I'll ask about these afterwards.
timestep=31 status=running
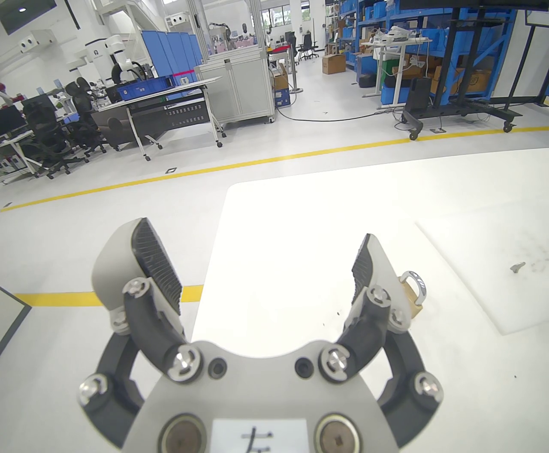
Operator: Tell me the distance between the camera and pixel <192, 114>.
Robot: 2.57 m.
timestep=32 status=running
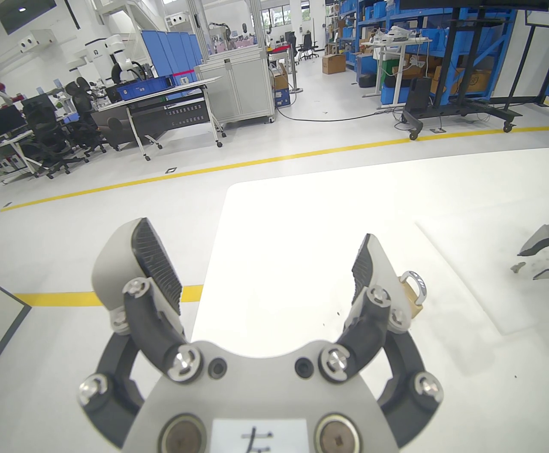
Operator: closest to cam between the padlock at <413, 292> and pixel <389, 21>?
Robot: The padlock at <413, 292>.
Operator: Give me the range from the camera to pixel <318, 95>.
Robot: 3.61 m.
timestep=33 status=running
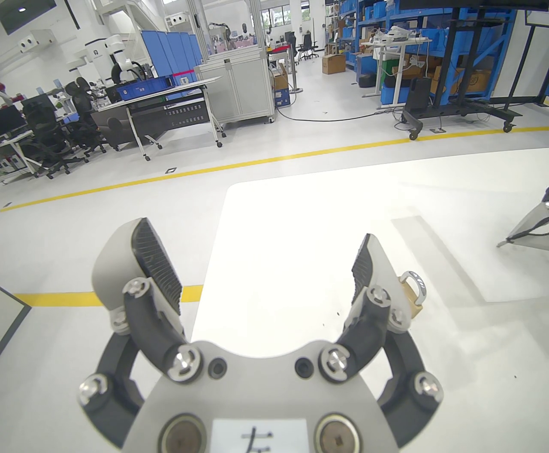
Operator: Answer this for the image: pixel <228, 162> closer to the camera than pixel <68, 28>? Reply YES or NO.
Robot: YES.
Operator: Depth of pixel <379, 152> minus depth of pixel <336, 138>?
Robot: -0.36 m.
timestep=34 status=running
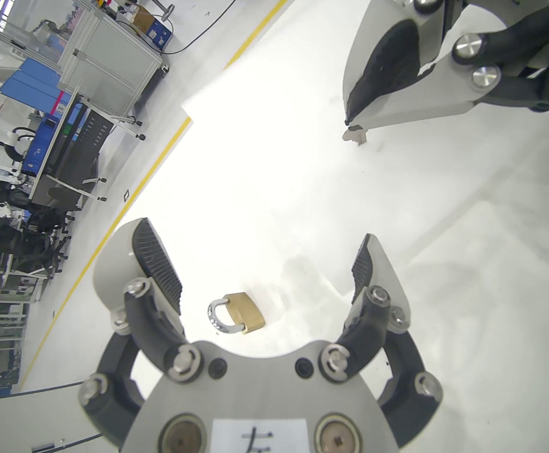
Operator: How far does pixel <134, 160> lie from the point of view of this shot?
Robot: 2.37 m.
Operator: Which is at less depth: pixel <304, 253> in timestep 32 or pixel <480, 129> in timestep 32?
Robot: Pixel <304, 253> in timestep 32.
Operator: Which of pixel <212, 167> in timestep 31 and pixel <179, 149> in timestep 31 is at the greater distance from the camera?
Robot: Pixel <179, 149> in timestep 31.
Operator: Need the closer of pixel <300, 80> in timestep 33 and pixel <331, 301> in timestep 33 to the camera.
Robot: Pixel <331, 301> in timestep 33.
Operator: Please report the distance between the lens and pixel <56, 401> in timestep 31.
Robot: 0.87 m.
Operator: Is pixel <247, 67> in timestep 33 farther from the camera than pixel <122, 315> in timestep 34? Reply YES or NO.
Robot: YES.
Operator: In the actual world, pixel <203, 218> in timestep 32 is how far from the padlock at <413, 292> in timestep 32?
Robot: 1.55 m.
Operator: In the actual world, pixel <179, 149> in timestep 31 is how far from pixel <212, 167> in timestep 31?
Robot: 0.94 m.
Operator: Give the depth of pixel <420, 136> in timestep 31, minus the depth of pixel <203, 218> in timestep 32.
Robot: 0.32 m.
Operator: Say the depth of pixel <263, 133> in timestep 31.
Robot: 2.70 m.
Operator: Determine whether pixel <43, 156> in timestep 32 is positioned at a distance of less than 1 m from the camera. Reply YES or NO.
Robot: NO.
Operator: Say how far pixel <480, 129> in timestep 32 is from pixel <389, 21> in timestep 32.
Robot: 2.40 m.
